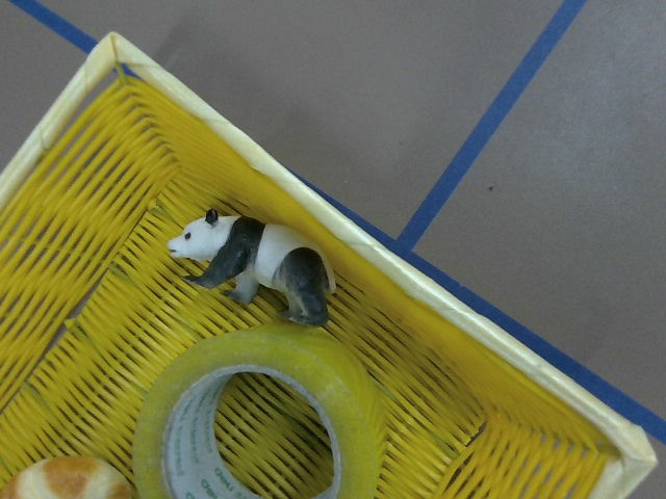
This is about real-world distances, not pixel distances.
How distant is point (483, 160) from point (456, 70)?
0.167 feet

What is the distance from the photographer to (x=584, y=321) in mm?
245

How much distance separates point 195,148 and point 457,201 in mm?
136

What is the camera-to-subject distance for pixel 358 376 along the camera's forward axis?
0.221 meters

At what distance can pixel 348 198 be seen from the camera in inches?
10.22

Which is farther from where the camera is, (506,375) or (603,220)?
(603,220)

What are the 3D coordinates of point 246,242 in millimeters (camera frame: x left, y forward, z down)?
(41, 228, -2)

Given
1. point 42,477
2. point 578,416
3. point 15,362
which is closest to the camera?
point 578,416

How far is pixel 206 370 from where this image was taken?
0.687 feet

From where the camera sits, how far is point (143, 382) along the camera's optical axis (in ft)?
0.874

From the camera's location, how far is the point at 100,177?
9.71 inches

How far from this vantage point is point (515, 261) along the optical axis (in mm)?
250

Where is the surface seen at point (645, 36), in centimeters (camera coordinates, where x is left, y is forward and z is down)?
(-16.0, 24.4, -10.8)

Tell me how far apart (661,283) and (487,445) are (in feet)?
0.393

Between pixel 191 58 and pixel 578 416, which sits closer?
pixel 578 416

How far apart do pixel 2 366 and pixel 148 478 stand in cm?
10.8

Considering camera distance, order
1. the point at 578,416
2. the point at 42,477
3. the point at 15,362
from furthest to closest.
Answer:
1. the point at 15,362
2. the point at 42,477
3. the point at 578,416

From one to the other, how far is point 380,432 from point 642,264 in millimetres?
157

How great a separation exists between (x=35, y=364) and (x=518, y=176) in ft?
0.935

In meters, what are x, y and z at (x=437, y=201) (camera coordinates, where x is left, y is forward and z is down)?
(-0.055, 0.253, -0.025)

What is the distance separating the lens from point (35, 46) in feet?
0.935

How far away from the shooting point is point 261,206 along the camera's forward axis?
9.31 inches

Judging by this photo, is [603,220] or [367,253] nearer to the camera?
[367,253]
